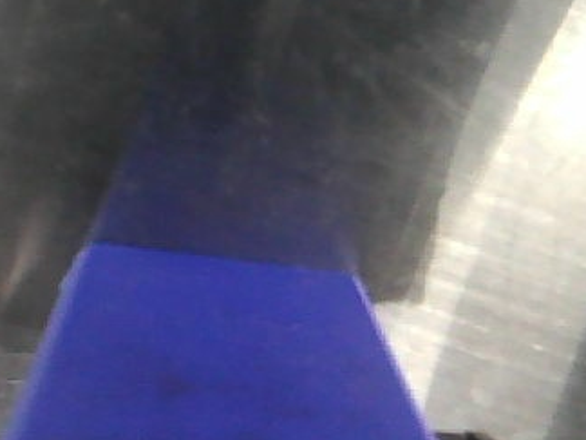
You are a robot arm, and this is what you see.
Guess how far the spot at (532, 57) is from the lens. Answer in centimeters. A rough figure will do.
=> 13cm
Depth estimate for the spot at (286, 67), please. Answer in centimeters. A rough figure will do.
=> 13cm
Please report the distance between the lens and the spot at (357, 268). Answer in centimeters. A rough figure will do.
=> 14cm
How far are the spot at (467, 138) and the spot at (24, 373) from each other in centimeters? A rough figure will do.
=> 8cm
How far does the spot at (346, 73) lie from the point of view of this shot in centimeters? A rough figure will do.
=> 13cm
Work out how far the spot at (357, 268) is from the spot at (532, 57). Answer in centimeters. A rough figure will do.
=> 4cm
